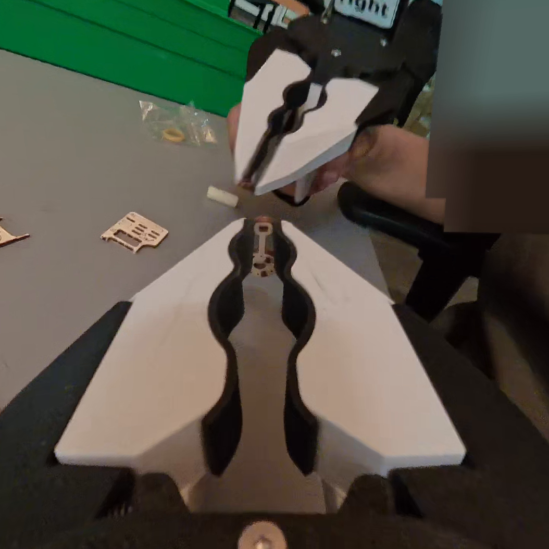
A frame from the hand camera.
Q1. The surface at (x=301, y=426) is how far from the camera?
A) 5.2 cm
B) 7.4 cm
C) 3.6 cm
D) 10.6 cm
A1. B

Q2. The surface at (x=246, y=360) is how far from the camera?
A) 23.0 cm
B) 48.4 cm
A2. A

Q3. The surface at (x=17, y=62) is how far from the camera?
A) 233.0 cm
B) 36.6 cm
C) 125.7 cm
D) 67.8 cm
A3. B

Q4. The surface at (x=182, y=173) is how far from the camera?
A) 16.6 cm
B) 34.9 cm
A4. B

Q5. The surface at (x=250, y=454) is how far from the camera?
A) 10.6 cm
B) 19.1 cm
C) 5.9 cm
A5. B

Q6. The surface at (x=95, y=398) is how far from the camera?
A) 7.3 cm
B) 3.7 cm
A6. A

